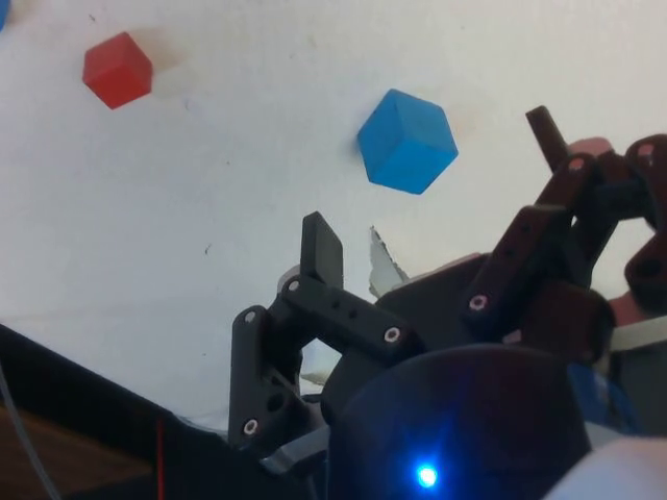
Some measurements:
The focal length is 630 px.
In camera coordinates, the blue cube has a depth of 44 centimetres.
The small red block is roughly 4 centimetres across.
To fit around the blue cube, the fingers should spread 7 centimetres.
